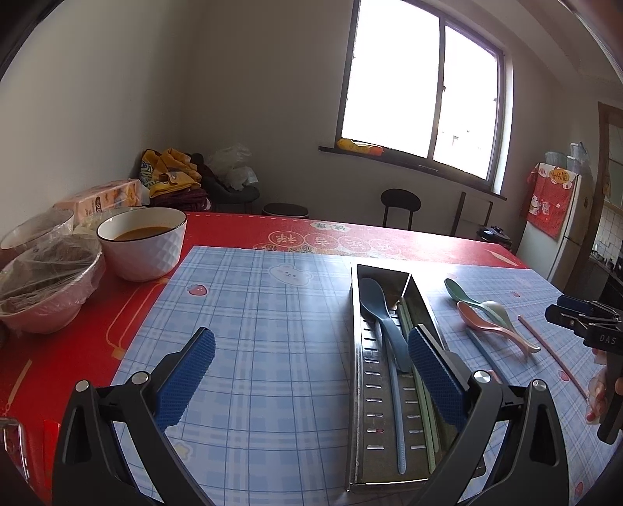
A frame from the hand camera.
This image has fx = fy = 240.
Estimate the distance between the camera and the surface at (474, 84). -> Roughly 1147 mm
Estimate the distance between the camera and the surface at (133, 223). -> Roughly 325 mm
Estimate the distance between the camera and the surface at (384, 67). -> Roughly 1102 mm
Estimate the distance between the camera and the surface at (197, 355). -> Roughly 88 mm
Estimate the distance between the camera and the surface at (251, 313). -> Roughly 267 mm
